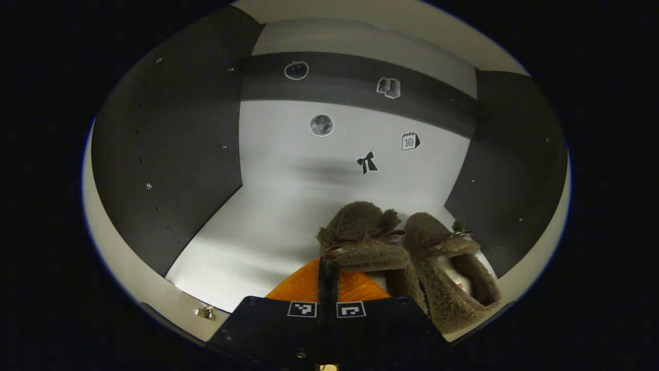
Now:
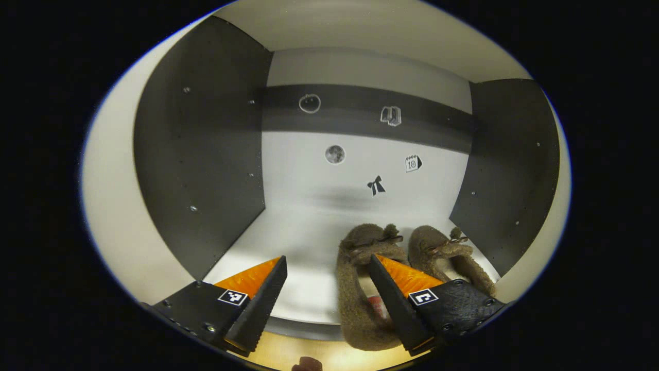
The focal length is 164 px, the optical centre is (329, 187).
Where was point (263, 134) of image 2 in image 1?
[242, 102]
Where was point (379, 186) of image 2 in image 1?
[371, 164]
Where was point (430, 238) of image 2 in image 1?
[430, 229]
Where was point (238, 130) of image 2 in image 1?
[213, 97]
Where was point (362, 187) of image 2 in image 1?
[351, 163]
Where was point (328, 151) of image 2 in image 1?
[314, 121]
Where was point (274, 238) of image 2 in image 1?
[249, 220]
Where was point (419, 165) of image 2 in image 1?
[417, 143]
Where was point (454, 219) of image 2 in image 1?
[449, 207]
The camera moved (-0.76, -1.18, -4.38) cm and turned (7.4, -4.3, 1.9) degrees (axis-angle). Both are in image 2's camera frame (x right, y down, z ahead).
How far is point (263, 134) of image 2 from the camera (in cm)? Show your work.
In image 1: (242, 102)
Lens distortion: too large to triangulate
Depth by eye: about 32.8 cm
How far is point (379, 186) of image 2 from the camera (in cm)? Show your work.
In image 1: (371, 164)
Lens distortion: small
Without the rotation = (371, 164) rotated by (-7.4, 4.3, -1.9) degrees = (383, 183)
Shift in x = 383 - 379 = 4 px, too small to triangulate
Depth by eye: about 36.3 cm
